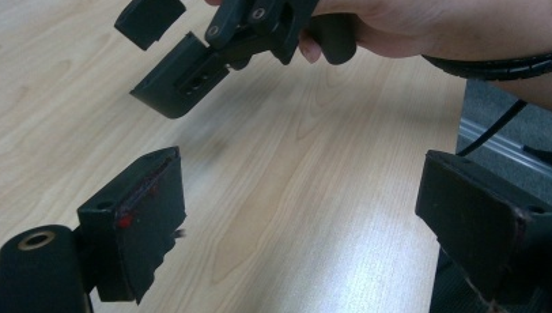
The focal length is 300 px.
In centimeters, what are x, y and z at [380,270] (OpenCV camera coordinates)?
(6.9, 7.5, 19.6)

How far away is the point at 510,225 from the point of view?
6.4cm

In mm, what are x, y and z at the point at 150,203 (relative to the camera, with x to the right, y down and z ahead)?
(-32, 12, 76)

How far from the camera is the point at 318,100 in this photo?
0.920 feet

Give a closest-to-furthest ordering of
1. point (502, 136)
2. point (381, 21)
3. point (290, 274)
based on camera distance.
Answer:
point (381, 21)
point (290, 274)
point (502, 136)

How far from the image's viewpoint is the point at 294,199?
0.22 m

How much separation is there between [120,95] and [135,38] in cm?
7.9

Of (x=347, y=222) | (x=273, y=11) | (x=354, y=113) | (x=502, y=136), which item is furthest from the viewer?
(x=502, y=136)

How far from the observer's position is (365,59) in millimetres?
323

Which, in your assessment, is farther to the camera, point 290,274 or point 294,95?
point 294,95

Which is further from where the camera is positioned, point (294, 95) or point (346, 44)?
point (294, 95)

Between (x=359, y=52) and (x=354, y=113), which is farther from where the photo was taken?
(x=359, y=52)

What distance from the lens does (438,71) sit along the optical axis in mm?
325

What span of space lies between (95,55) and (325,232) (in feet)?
0.87

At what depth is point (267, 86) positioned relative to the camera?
0.28 m

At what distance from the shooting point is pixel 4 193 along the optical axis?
195 millimetres

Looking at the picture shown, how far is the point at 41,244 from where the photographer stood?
59mm

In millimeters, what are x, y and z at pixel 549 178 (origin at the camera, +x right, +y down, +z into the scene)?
(913, 75, 985)

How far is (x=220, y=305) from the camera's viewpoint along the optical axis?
0.17 meters

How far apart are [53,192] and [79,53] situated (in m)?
0.15

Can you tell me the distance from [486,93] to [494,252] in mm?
1423

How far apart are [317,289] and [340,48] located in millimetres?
160

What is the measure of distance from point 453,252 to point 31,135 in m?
0.28
